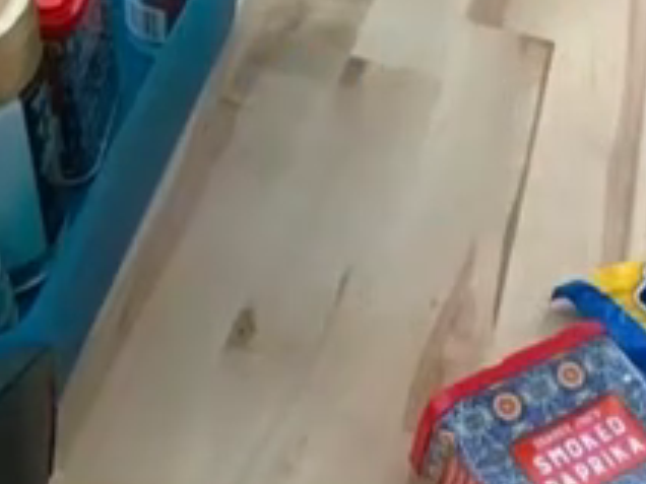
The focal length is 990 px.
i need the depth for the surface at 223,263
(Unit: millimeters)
roughly 364 millimeters
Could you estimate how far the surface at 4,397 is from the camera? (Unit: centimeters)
roughly 9.1 centimeters
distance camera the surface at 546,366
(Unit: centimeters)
roughly 28.9 centimeters
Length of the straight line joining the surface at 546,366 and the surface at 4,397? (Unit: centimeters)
roughly 22.1 centimeters
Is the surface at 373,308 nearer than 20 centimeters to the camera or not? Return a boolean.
false
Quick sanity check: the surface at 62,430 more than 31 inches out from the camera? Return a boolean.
false
